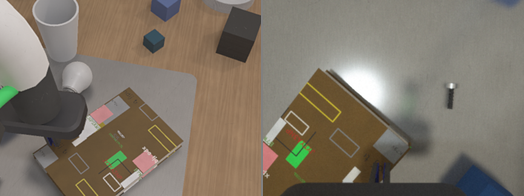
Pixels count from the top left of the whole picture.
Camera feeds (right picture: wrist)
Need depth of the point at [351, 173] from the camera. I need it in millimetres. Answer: The distance between the lens and the point at [351, 173] is 172 mm.
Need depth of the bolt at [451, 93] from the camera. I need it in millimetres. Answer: The distance between the lens and the bolt at [451, 93] is 168 mm.
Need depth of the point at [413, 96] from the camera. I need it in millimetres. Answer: The distance between the lens and the point at [413, 96] is 179 mm.
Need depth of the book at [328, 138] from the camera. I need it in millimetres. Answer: The distance between the lens and the book at [328, 138] is 172 mm.
